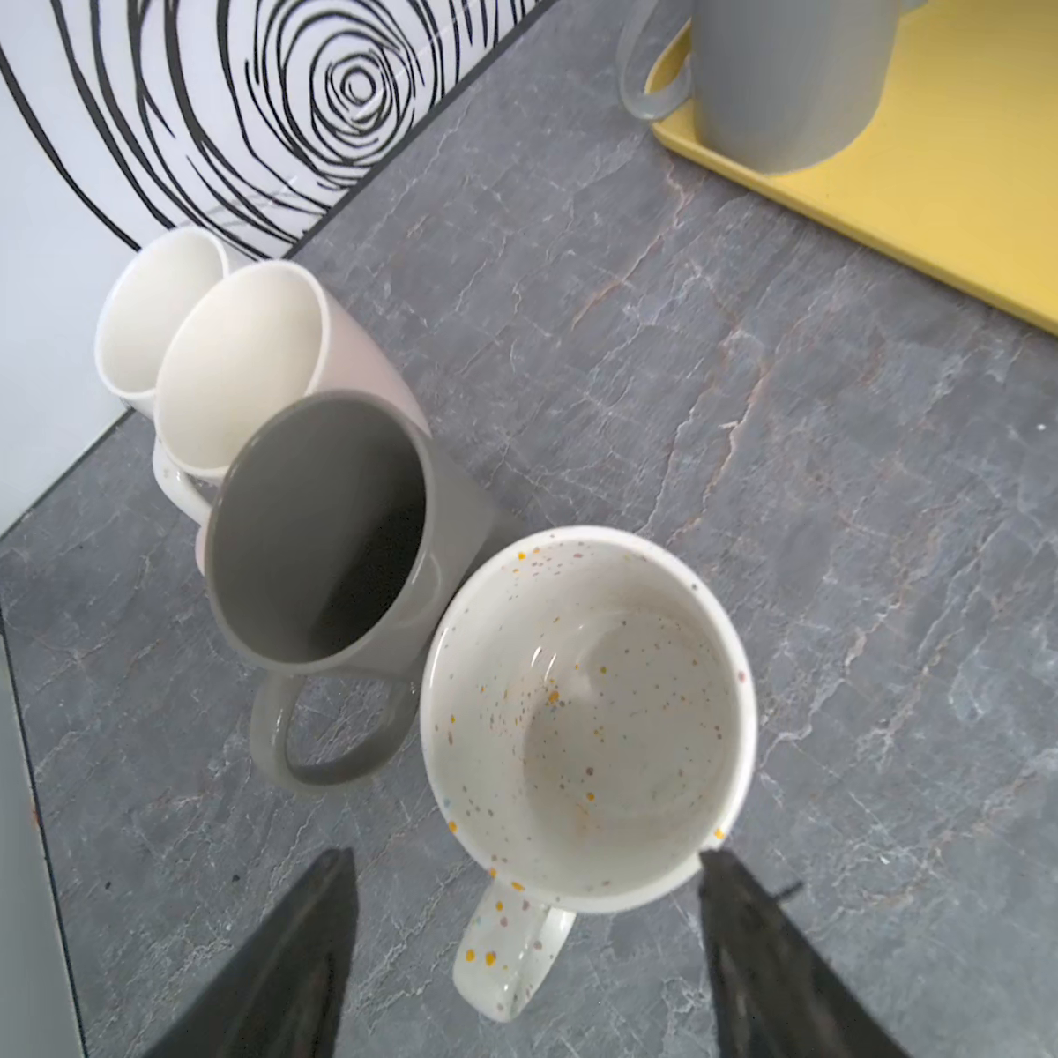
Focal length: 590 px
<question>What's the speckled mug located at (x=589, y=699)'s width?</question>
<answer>around 8.4 centimetres</answer>
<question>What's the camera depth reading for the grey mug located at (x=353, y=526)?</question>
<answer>around 23.2 centimetres</answer>
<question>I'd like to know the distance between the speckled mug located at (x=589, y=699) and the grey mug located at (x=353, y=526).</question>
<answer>around 11.4 centimetres</answer>
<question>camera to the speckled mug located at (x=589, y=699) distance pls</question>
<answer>around 24.1 centimetres</answer>
